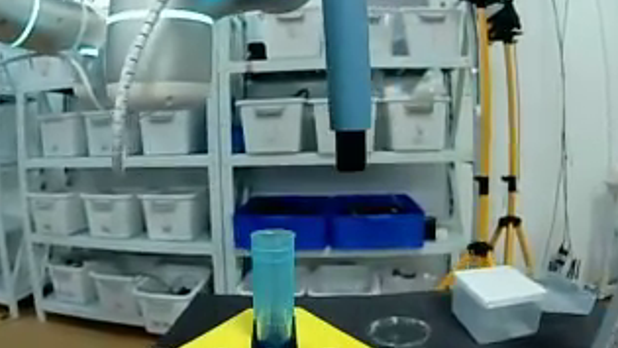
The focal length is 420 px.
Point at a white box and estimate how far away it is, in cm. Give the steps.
Pixel: (271, 120)
Edges: (242, 125), (301, 125)
Apparent span = 301 − 242 = 59 px
Actual span ≈ 25.5 cm
Depth = focal length × actual span ÷ apparent span = 420 × 25.5 ÷ 59 = 181.5 cm
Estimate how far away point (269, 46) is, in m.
1.807
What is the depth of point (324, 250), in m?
1.775
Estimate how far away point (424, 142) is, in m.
1.719
